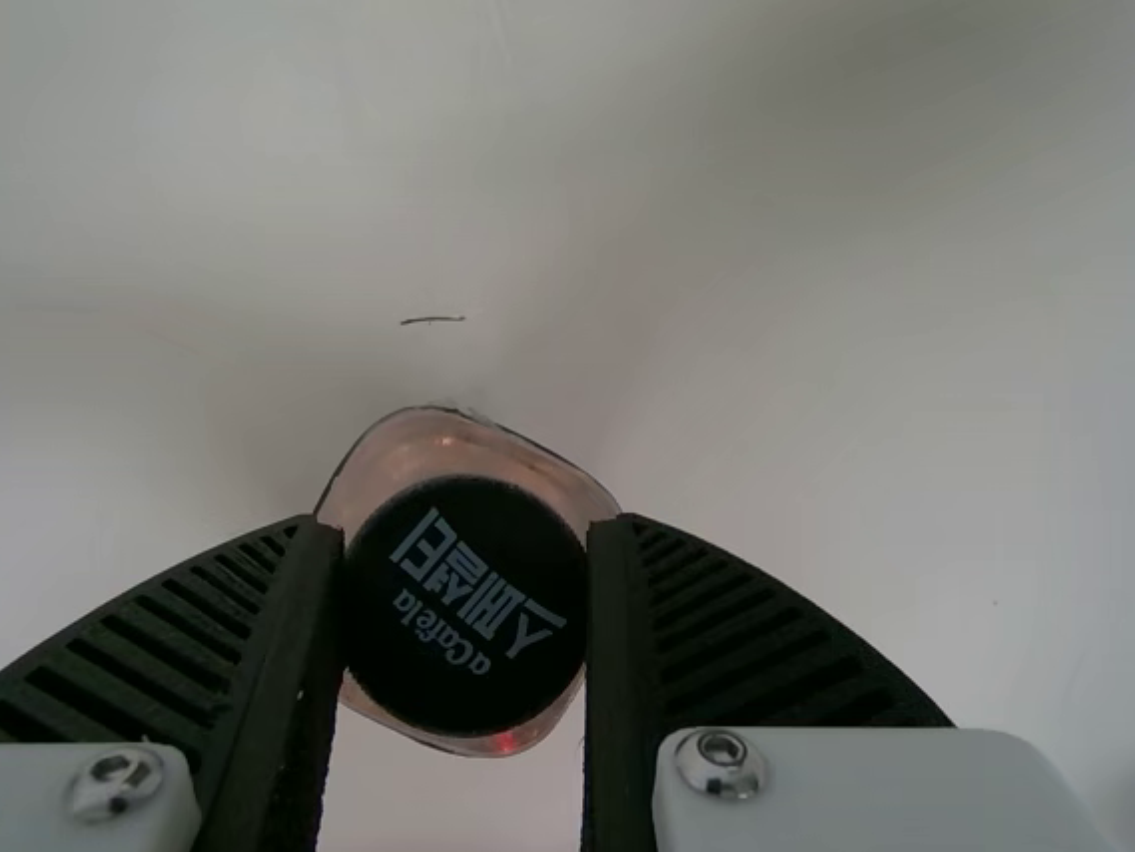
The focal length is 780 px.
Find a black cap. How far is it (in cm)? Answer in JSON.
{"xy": [465, 613], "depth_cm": 11.8}
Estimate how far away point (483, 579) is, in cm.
11.9
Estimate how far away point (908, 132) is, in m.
0.30
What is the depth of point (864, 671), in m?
0.09
